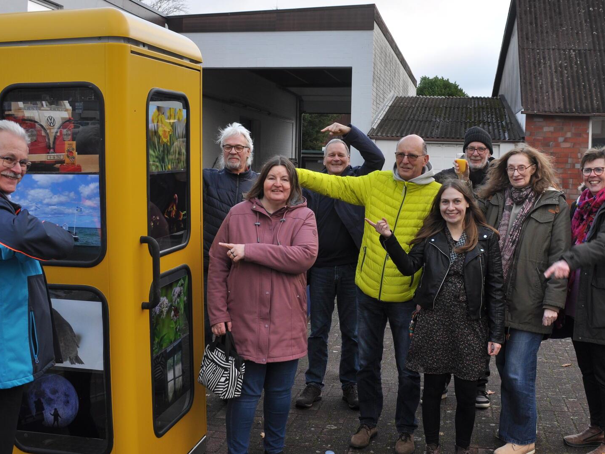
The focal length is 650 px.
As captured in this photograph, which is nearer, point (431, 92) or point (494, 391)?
point (494, 391)

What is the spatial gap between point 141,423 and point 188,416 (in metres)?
0.54

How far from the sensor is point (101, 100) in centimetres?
291

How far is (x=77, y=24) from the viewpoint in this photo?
2.91 m

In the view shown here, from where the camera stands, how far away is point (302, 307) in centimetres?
363

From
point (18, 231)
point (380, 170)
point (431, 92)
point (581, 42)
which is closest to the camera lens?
point (18, 231)

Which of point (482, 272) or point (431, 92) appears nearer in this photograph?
point (482, 272)

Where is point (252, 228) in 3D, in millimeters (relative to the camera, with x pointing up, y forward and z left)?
(-6, 3559, 273)

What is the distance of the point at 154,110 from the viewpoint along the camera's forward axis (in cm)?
320

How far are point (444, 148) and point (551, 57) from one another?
329cm

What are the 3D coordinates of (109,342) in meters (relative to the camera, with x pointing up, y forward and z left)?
(-0.54, 3.06, 0.90)

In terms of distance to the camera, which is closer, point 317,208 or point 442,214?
point 442,214

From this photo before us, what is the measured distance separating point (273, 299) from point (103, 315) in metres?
0.89

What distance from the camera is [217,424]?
4.54 meters

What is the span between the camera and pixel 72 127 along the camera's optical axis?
3030 mm

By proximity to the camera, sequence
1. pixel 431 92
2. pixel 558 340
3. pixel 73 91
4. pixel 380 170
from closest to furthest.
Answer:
pixel 73 91 < pixel 380 170 < pixel 558 340 < pixel 431 92

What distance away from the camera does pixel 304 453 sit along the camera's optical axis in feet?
13.3

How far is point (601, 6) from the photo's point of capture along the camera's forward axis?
16015 millimetres

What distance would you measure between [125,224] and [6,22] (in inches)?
42.6

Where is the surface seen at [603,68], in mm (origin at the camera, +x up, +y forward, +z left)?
(3725, 15045, -7087)

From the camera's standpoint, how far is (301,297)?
3637 millimetres

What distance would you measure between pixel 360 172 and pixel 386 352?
219cm

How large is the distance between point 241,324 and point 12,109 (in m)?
1.54
